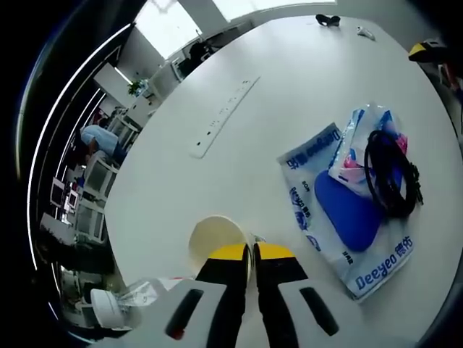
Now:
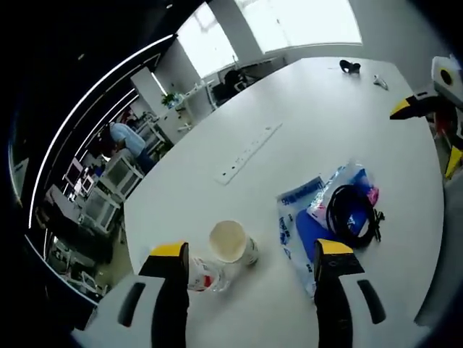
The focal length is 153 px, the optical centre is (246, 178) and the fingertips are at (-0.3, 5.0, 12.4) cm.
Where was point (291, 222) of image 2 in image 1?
[307, 193]
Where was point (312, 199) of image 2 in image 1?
[334, 155]
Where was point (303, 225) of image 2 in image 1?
[327, 196]
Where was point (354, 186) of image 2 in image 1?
[385, 133]
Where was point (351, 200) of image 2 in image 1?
[387, 152]
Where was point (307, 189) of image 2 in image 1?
[323, 141]
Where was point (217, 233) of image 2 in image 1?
[198, 236]
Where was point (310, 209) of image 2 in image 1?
[334, 170]
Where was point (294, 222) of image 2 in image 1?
[312, 192]
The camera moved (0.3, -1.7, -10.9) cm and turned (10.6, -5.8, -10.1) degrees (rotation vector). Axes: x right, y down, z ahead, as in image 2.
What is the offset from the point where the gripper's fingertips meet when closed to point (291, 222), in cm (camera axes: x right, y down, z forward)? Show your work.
In image 1: (307, 193)
Lens distortion: small
With the camera's turn undone = (307, 193) rotated by (-10.6, 5.8, 10.1) degrees = (322, 237)
Parallax in x = 322 − 291 = 31 px
Pixels from centre = 322 − 246 = 76 px
Depth = (focal length × move right − pixels from centre × move ahead) / parallax = (153 × 0.3 − 76 × (-10.9)) / 31 = (45.9 − (-828.4)) / 31 = 874.3 / 31 = 28.2 cm
Right of the camera ≈ 8.8 cm
Down from the camera ≈ 8.5 cm
From the fingertips = (right, down, depth) − fingertips = (8.8, 8.5, 28.2) − (-0.3, 5.0, 12.4) = (9.1, 3.5, 15.8) cm
Would the fingertips close on that exact spot? no
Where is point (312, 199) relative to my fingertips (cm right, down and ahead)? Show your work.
In image 1: (334, 155)
Lens distortion: large, but it mostly cancels out here
With the camera's turn undone = (334, 155) rotated by (-10.6, 5.8, 10.1) degrees = (356, 201)
Parallax in x = 356 − 312 = 44 px
Pixels from centre = 356 − 246 = 110 px
Depth = (focal length × move right − pixels from centre × move ahead) / parallax = (153 × 0.3 − 110 × (-10.9)) / 44 = (45.9 − (-1199)) / 44 = 1244.9 / 44 = 28.3 cm
Right of the camera ≈ 13.3 cm
Down from the camera ≈ 4.2 cm
From the fingertips = (right, down, depth) − fingertips = (13.3, 4.2, 28.3) − (-0.3, 5.0, 12.4) = (13.6, -0.8, 15.9) cm
Would the fingertips close on that exact spot? no
